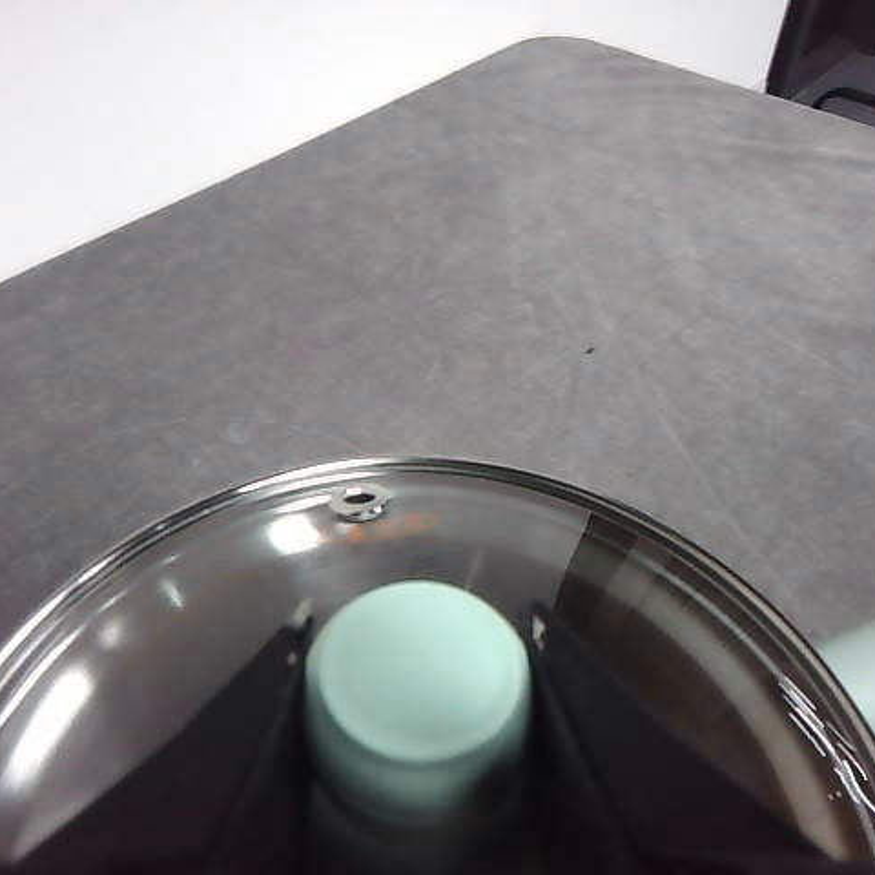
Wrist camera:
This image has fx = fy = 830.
The mint-green knob — how wide is it in reality? (Unit: centimeters) -> About 2.7 cm.
Based on this photo, what's the distance between the mint-green knob seen at [418, 673] and the lid seen at [143, 637]? (Unit: centimeters) -> About 8.4 cm.
Say which is nearer to the lens: the mint-green knob or the lid seen at [143, 637]. -> The mint-green knob.
